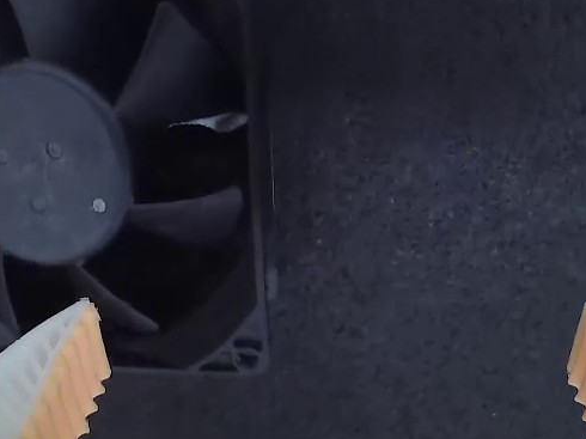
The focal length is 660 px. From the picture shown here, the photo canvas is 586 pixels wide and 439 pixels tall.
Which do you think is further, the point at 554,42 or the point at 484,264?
the point at 484,264

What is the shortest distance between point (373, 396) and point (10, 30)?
0.135m

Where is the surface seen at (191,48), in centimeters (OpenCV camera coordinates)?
(-1.9, -3.1, 11.4)

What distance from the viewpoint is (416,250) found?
0.159m

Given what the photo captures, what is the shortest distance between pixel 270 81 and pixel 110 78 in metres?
0.039

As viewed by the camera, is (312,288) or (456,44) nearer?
(456,44)

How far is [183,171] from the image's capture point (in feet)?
0.418

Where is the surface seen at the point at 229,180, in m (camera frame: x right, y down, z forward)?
(-0.012, -0.008, 0.126)

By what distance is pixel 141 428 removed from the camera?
0.618ft

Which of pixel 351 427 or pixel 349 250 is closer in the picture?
pixel 349 250

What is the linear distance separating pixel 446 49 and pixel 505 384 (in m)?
0.097

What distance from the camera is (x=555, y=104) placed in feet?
0.464

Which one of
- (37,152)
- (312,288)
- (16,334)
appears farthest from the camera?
(312,288)

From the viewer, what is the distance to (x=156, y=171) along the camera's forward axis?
127 mm

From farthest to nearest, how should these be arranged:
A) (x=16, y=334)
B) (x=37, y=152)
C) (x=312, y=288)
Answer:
1. (x=312, y=288)
2. (x=16, y=334)
3. (x=37, y=152)

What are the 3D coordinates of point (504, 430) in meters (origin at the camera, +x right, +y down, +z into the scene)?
(0.064, 0.065, 0.184)

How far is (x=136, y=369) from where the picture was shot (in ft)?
0.454

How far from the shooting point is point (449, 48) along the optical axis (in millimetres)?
138

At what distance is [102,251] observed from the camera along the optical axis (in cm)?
13.2

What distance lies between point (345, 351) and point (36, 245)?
8.6 cm

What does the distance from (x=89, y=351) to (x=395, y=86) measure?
8.7 centimetres

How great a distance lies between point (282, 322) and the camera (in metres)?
0.169

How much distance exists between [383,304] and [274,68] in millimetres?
66
